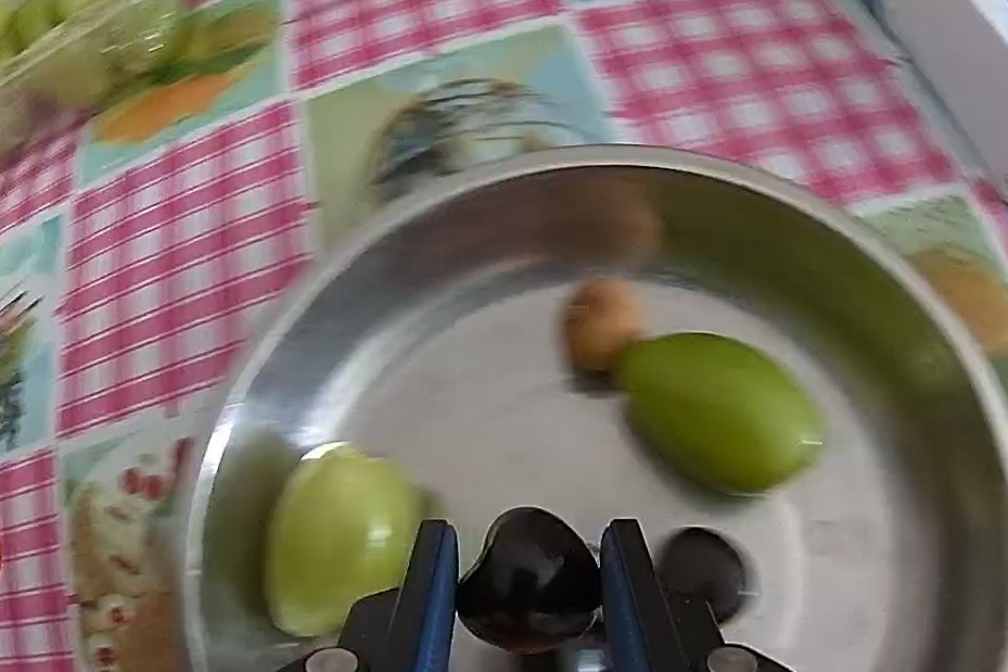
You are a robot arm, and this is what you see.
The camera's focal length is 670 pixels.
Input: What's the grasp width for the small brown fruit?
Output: 0.023 m.
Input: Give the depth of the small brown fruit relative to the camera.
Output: 0.184 m.
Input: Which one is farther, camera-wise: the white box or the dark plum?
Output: The white box.
